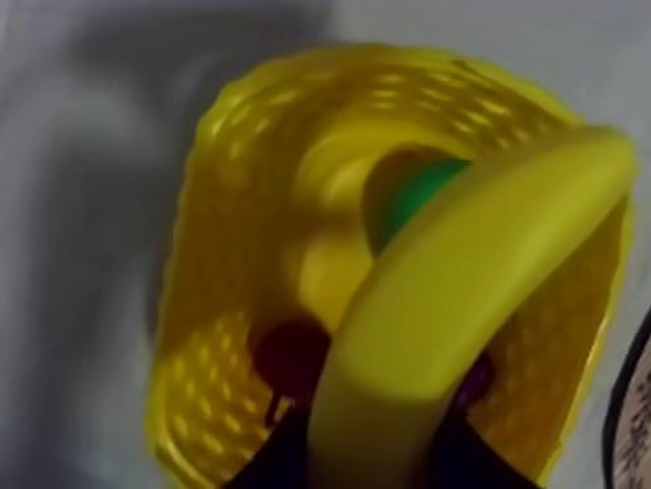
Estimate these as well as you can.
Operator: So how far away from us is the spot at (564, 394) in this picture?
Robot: Maybe 8.1 inches.
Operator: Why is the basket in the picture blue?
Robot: The basket isn't blue; it is yellow.
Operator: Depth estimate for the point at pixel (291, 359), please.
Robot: 11.2 inches, roughly.
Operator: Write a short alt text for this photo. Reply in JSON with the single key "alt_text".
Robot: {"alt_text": "A curved yellow toy banana held above a yellow woven-look basket with a few colourful items inside, on a pale surface."}
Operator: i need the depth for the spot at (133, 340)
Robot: The camera is 12.7 inches from the spot at (133, 340).
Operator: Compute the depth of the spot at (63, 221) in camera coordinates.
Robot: It's about 12.4 inches away.
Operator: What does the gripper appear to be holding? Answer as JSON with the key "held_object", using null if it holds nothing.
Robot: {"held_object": "yellow toy banana"}
